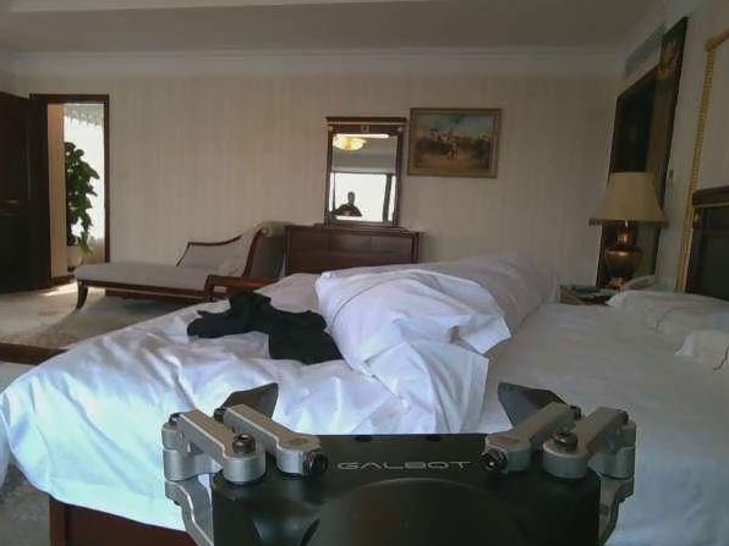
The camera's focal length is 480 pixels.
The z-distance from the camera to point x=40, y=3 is 3.76 m.
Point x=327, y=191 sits 4.50 m from the camera.
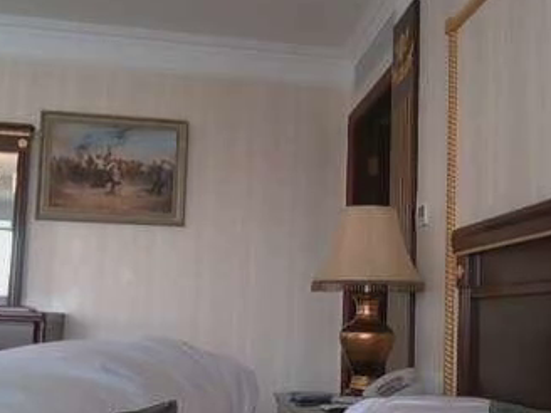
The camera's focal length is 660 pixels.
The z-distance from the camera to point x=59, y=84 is 3.74 m.
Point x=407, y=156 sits 2.77 m from the camera.
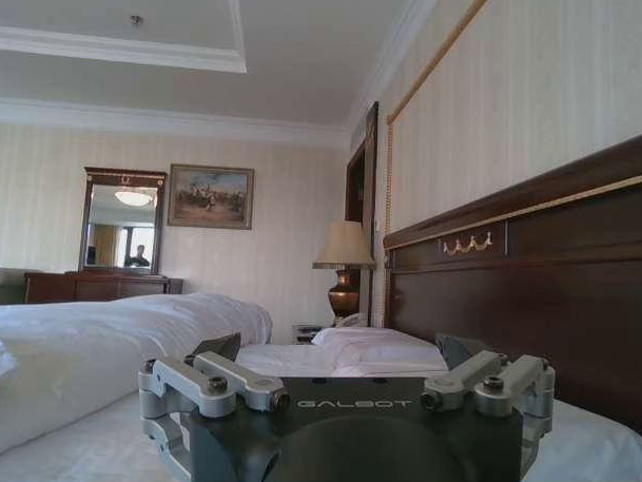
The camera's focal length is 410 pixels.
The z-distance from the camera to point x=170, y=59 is 3.08 m.
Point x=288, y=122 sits 4.15 m from the camera.
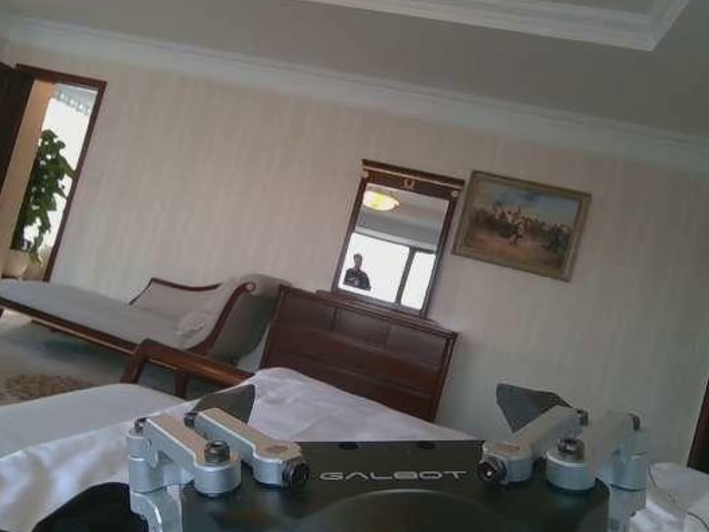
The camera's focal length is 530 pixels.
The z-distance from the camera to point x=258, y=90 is 4.04 m.
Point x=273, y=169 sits 3.96 m from the camera.
